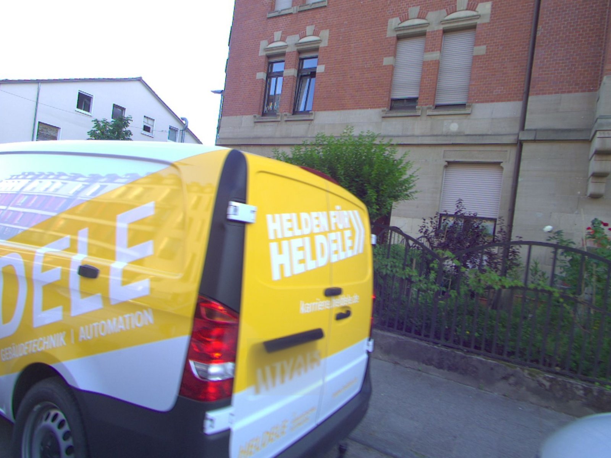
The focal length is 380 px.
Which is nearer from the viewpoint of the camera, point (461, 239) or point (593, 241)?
point (461, 239)

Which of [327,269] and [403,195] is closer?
[327,269]

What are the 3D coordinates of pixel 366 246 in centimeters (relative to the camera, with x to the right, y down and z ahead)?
(44, 12, 267)

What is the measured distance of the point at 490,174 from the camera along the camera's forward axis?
996 cm

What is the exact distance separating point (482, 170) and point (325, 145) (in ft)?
22.0

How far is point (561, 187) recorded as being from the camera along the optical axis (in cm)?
868

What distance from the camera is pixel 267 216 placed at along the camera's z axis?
1672 mm

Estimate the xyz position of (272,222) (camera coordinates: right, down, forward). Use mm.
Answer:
(-138, -24, 1576)

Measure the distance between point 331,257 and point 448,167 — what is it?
9417 mm

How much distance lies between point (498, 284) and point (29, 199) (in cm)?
426

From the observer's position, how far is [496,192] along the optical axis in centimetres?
985

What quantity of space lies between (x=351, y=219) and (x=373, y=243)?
0.39 m

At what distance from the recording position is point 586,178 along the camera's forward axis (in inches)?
333

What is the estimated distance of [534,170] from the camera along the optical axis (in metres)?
9.00

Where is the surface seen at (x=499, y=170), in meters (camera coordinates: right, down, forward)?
(5.10, -1.47, 9.85)

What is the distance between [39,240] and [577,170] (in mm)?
10152

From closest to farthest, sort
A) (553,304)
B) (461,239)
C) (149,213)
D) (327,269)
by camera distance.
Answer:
1. (149,213)
2. (327,269)
3. (553,304)
4. (461,239)

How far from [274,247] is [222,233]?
22 cm

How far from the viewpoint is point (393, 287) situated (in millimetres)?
4757

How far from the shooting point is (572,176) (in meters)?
8.60

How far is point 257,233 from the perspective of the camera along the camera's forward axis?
1.46 meters

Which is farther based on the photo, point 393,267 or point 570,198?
point 570,198

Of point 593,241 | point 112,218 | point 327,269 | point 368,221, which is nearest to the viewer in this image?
point 112,218
